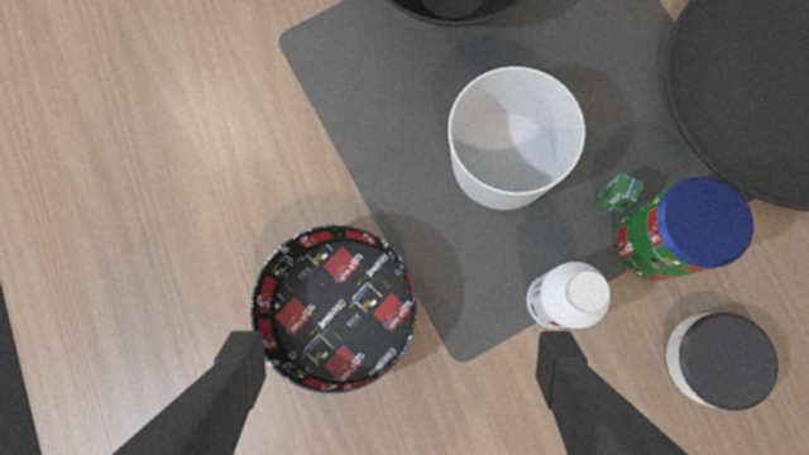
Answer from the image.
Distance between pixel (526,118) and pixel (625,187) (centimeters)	12.6
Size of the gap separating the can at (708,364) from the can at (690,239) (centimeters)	3.9
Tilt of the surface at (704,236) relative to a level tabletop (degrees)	0
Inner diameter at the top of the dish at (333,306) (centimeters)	14.3
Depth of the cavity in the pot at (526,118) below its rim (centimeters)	8.0
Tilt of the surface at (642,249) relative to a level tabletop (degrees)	90
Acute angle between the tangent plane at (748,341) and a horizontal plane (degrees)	0
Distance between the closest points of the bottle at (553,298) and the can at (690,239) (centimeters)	4.7
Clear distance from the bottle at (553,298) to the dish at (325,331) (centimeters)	10.5
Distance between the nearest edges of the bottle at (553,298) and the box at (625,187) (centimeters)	7.8
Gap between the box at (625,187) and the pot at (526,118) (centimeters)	4.5
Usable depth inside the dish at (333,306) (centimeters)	5.8
